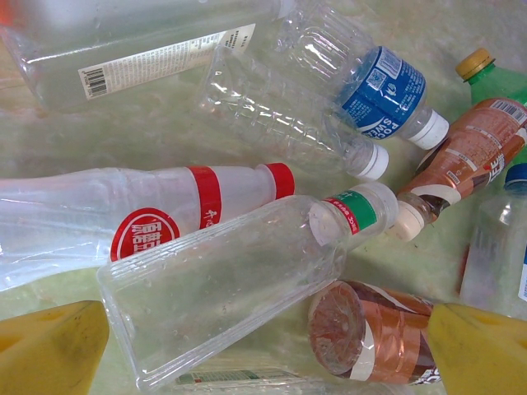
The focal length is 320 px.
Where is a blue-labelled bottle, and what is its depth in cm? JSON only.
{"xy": [321, 49], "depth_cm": 24.1}
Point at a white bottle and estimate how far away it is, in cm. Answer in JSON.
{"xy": [182, 299], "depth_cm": 14.4}
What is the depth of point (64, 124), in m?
0.216
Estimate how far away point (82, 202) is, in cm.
15.7
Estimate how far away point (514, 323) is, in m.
0.074
